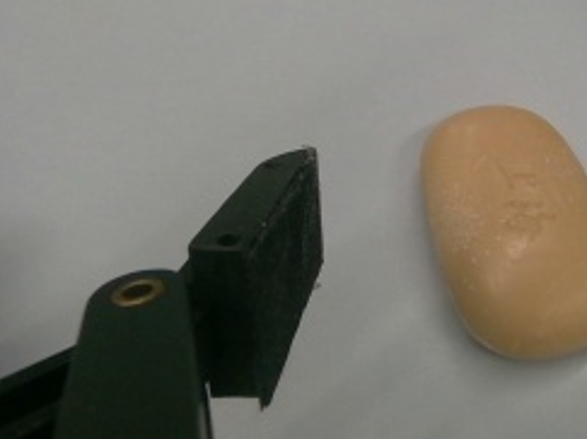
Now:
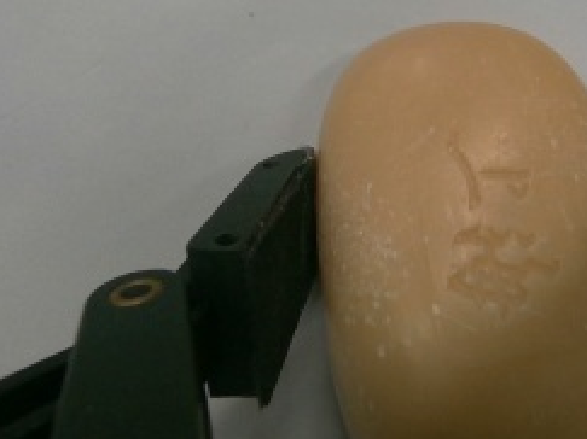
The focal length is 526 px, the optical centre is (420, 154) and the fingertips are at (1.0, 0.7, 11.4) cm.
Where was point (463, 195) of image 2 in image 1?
[505, 187]
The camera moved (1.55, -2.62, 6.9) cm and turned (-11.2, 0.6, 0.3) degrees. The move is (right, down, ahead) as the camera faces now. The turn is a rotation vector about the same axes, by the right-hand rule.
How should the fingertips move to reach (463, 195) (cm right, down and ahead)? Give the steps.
Match in image 1: (505, 187)
Lens distortion: small
Corrected for the turn = (505, 187) rotated by (11.2, -0.6, -0.3) degrees = (500, 83)
Parallax in y = 83 - 195 = -112 px
Pixels from centre = 83 - 154 = -71 px
Depth = (focal length * move down - pixels from centre * move ahead) / parallax = (526 * (-2.62) - (-71) * 6.9) / (-112) = (-1378.12 - (-489.9)) / (-112) = -888.22 / (-112) = 7.9 cm
Right of the camera = (x - centre x) * depth / focal length = (463 - 420) * 7.9 / 526 = 0.6 cm
Down from the camera = (y - centre y) * depth / focal length = (195 - 154) * 7.9 / 526 = 0.6 cm
From the fingertips = (right, down, depth) - fingertips = (0.6, 0.6, 7.9) - (1.0, 0.7, 11.4) = (-0.4, -0.1, -3.5) cm
Between the fingers? maybe
